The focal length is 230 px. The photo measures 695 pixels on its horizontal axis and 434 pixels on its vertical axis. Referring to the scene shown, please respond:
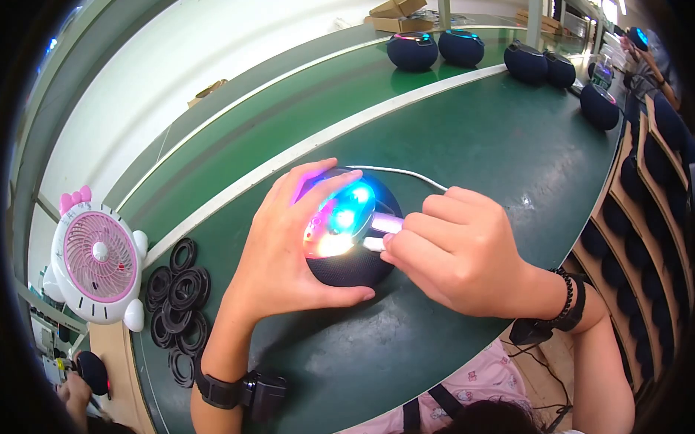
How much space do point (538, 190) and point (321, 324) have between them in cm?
36.2

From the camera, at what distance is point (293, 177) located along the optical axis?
19.6cm

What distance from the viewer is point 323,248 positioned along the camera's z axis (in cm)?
18.3

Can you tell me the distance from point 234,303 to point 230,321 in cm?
1.6

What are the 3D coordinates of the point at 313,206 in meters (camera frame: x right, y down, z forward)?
(-0.026, -0.008, 0.177)

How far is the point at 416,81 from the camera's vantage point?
21.29 inches

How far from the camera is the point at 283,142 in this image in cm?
50.6

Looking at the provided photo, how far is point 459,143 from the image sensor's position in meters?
0.332

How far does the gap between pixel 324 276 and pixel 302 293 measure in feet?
0.078

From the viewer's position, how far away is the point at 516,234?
0.240 m

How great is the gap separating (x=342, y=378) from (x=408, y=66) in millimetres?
691

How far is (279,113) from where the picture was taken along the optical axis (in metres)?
0.516

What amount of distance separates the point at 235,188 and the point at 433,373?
1.392ft

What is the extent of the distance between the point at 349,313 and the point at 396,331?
58mm

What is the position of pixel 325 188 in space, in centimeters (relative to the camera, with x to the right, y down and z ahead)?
(-1.7, -2.3, 18.2)

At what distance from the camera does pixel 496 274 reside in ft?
0.374

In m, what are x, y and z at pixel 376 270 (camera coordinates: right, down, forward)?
(0.025, 0.046, 0.190)

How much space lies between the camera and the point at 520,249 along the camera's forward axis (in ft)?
0.753
